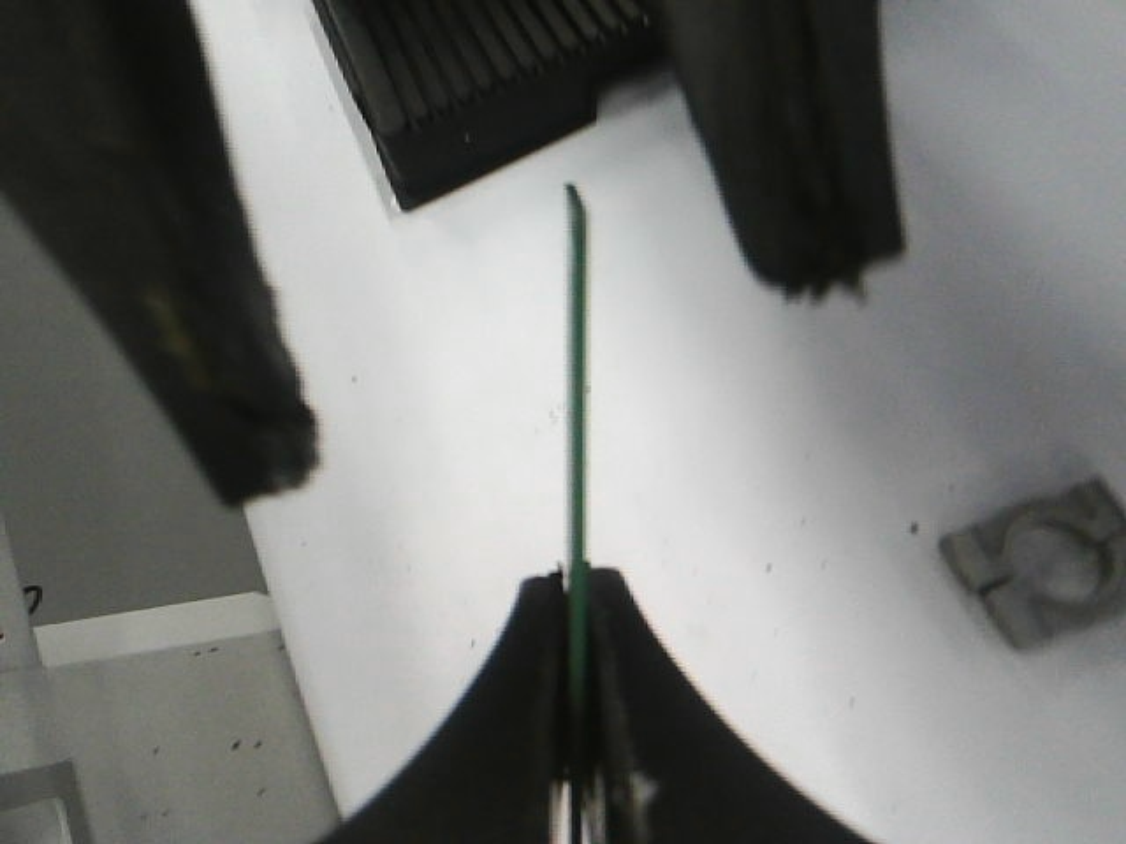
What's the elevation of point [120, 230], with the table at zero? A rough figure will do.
8 inches
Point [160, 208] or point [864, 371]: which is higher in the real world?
Point [160, 208]
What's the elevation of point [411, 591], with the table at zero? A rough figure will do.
0 inches
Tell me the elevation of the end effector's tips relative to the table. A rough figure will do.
6 inches
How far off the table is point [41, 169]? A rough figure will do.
8 inches
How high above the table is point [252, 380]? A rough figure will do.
8 inches
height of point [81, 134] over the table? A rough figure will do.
8 inches
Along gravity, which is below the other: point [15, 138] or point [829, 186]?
Point [829, 186]
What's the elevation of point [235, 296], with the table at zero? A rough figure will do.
8 inches
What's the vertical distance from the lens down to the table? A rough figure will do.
11 inches
